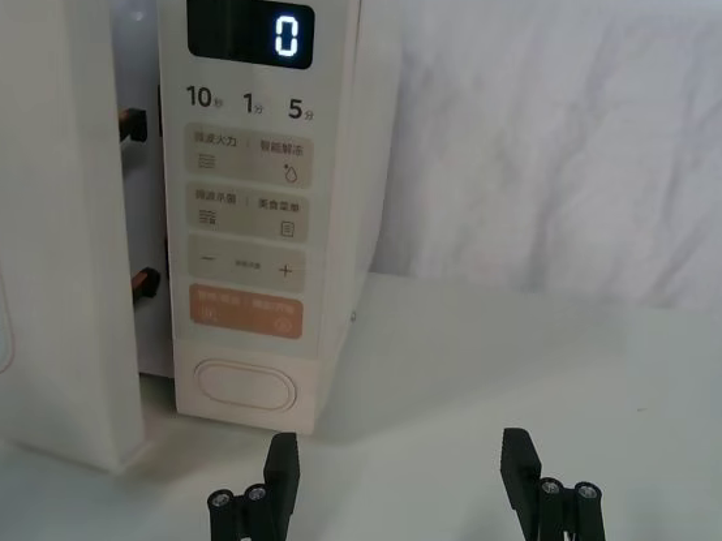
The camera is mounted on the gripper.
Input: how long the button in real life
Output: Approximately 0.055m
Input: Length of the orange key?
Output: Approximately 0.058m
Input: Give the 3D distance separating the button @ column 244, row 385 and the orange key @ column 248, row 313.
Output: Approximately 0.045m
